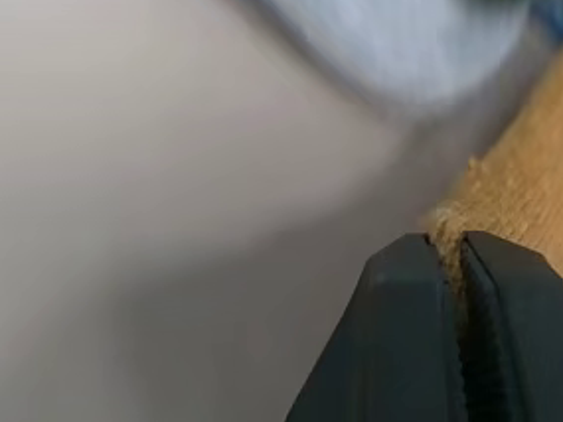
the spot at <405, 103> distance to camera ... 14.4 centimeters
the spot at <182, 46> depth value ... 12.5 centimeters
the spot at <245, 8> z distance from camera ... 13.8 centimeters
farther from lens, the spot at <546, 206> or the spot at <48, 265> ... the spot at <546, 206>
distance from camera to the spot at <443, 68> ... 14.8 centimeters
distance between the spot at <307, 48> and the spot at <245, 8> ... 1.3 centimeters
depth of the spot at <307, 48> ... 14.0 centimeters
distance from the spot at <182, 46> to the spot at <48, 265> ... 4.4 centimeters
